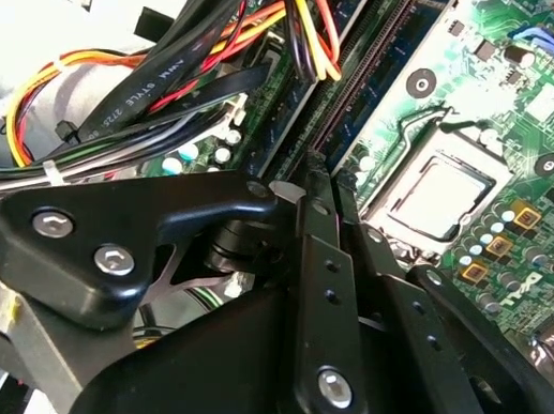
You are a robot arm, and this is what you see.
> is the surface at (75, 285) behind the surface at (308, 21) depth-wise
Answer yes or no.
no
> I'd like to know the distance between the surface at (75, 186) and the surface at (438, 212). I need it in inches.
6.1
> Measure the straight-line distance from the surface at (155, 233) to the surface at (325, 203). I need it in inches.
2.3
